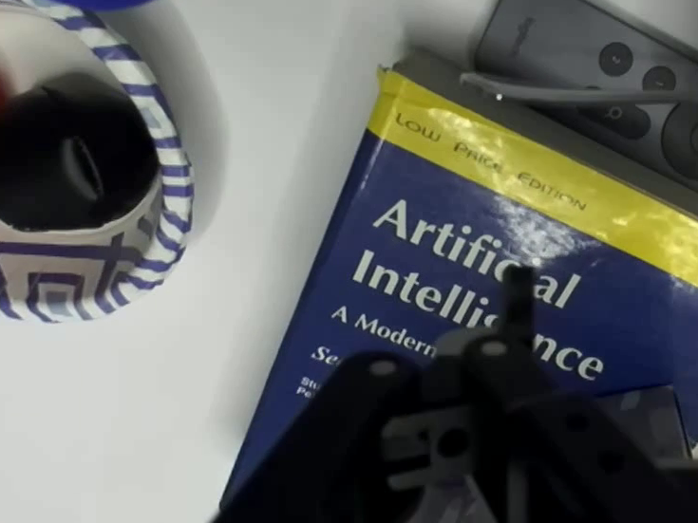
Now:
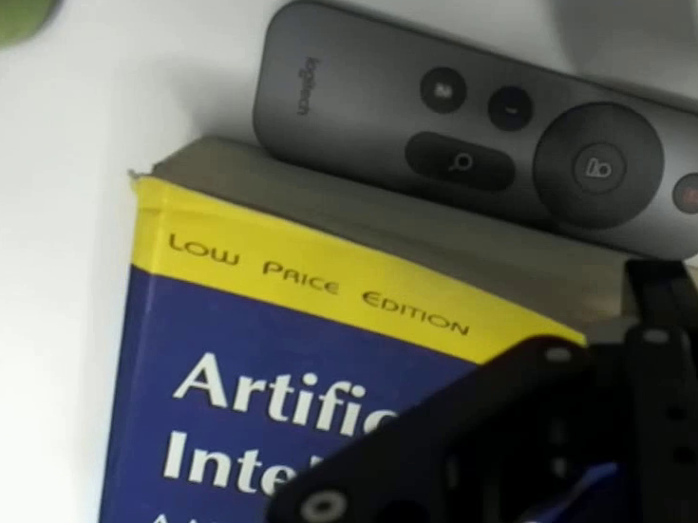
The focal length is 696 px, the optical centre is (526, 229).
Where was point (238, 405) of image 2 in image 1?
[413, 240]
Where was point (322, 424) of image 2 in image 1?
[467, 263]
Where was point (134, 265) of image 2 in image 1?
[368, 129]
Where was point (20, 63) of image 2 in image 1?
out of view
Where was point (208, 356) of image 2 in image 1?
[401, 202]
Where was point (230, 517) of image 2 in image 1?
[389, 317]
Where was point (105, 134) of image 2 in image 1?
[340, 28]
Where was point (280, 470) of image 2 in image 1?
[430, 290]
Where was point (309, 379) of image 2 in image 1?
[465, 229]
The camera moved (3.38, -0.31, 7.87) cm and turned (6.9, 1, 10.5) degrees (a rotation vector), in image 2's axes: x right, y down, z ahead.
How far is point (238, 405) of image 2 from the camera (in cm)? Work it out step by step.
Same point in image 1: (413, 240)
Lens distortion: small
Corrected for the turn = (413, 240) rotated by (-6.9, -1, -10.5) degrees = (411, 346)
Parallax in x = 411 - 238 = 173 px
Pixels from centre = 411 - 526 = -115 px
Depth = (focal length * move right - pixels from centre * move ahead) / parallax = (696 * 3.38 - (-115) * 7.87) / 173 = (2352.48 - (-905.05)) / 173 = 3257.53 / 173 = 18.8 cm
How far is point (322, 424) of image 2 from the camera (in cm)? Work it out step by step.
Same point in image 1: (467, 263)
Lens distortion: small
Corrected for the turn = (467, 263) rotated by (-6.9, -1, -10.5) degrees = (469, 359)
Parallax in x = 469 - 322 = 147 px
Pixels from centre = 469 - 526 = -57 px
Depth = (focal length * move right - pixels from centre * move ahead) / parallax = (696 * 3.38 - (-57) * 7.87) / 147 = (2352.48 - (-448.59)) / 147 = 2801.07 / 147 = 19.1 cm
